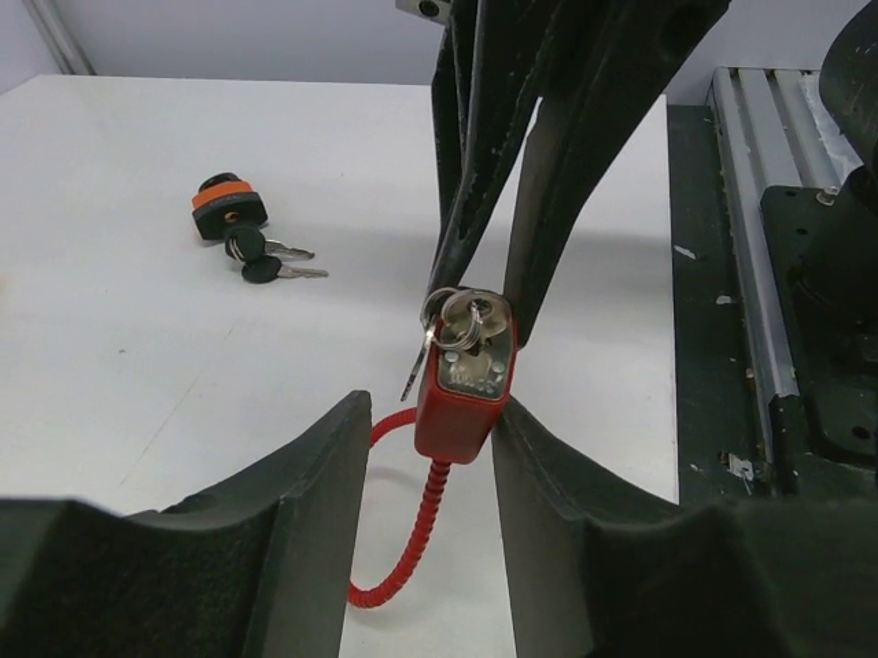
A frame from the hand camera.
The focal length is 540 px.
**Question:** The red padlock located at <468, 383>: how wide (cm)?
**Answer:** Looks like 1.8 cm.

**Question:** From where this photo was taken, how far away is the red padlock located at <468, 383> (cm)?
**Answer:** 11.3 cm, roughly.

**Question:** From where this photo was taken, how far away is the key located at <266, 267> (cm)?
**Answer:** Depth: 32.9 cm.

